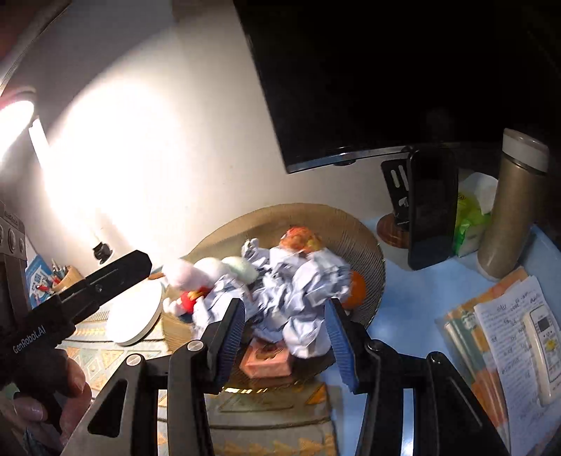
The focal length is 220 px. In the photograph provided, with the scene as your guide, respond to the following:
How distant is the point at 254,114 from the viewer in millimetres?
255

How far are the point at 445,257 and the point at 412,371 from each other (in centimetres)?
27.2

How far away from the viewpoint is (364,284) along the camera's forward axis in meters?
0.199

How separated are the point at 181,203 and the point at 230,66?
0.229 meters

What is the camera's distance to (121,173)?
277 mm

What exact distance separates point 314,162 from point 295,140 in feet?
0.098

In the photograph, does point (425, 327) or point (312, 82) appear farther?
point (425, 327)

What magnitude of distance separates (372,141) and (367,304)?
156 millimetres

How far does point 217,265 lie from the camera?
0.713ft

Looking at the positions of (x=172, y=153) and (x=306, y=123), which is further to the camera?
(x=172, y=153)

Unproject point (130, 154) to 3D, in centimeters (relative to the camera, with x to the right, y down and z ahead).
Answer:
(-24.7, -15.3, 26.0)

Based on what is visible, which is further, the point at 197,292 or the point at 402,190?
the point at 402,190

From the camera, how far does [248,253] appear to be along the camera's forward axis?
28.9cm

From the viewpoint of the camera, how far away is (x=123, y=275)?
10.1 cm

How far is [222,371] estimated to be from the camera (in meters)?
0.068

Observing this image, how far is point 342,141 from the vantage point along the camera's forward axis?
184 millimetres

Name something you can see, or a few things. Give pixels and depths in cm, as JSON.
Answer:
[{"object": "round orange tangerine", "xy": [356, 289], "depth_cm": 19.3}]

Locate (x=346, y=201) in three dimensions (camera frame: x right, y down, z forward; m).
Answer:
(0.108, -0.080, 0.348)
